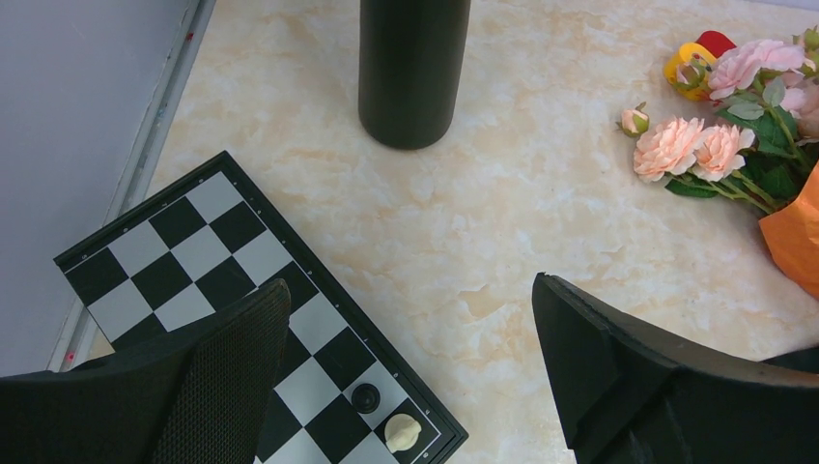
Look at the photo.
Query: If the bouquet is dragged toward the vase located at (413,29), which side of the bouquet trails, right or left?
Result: right
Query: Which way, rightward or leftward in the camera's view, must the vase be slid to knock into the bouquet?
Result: rightward
